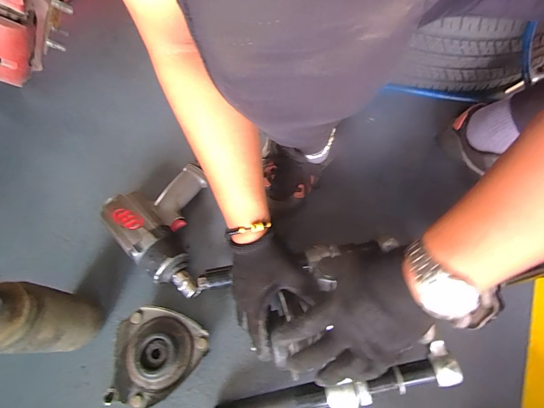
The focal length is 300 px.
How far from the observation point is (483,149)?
48.7cm

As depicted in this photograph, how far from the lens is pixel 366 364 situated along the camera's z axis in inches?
11.39

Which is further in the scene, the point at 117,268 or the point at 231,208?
the point at 117,268

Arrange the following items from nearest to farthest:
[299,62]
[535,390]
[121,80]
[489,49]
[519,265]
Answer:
1. [299,62]
2. [519,265]
3. [535,390]
4. [489,49]
5. [121,80]

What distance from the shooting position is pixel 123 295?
485 millimetres

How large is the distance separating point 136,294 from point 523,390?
22.86 inches

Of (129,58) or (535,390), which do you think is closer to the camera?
(535,390)

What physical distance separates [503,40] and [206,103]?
1.723 feet

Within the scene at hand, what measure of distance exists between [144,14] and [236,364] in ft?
1.463

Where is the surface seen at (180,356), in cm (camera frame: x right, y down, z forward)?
(-12.4, 20.6, 41.1)

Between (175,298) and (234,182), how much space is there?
9.35 inches

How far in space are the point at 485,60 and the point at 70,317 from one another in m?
0.770

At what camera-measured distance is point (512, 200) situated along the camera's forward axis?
21.7cm

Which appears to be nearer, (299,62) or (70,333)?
(299,62)

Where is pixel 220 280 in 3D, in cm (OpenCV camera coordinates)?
(-7.5, 11.0, 43.6)

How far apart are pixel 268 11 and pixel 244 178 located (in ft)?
0.751

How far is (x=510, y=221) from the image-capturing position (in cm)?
21.5

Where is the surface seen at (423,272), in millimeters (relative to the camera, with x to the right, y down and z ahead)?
(128, 58, 251)

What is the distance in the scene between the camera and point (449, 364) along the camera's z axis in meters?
0.349

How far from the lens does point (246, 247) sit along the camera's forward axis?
0.368m

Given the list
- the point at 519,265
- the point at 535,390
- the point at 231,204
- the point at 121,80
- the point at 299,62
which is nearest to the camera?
the point at 299,62

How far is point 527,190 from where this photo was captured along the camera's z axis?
0.688ft

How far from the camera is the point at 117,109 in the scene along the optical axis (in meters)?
0.740
